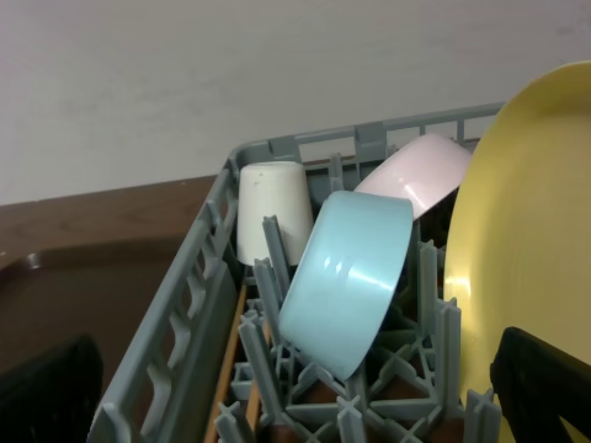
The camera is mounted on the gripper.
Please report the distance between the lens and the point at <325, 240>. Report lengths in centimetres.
Around 21.5 centimetres
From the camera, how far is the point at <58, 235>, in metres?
Around 0.560 metres
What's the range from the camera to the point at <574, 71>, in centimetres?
Around 16.8 centimetres
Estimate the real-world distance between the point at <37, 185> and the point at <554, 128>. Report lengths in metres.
Around 0.753 metres
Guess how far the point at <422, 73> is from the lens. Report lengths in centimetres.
Around 54.2 centimetres
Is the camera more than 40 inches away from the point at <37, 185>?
No
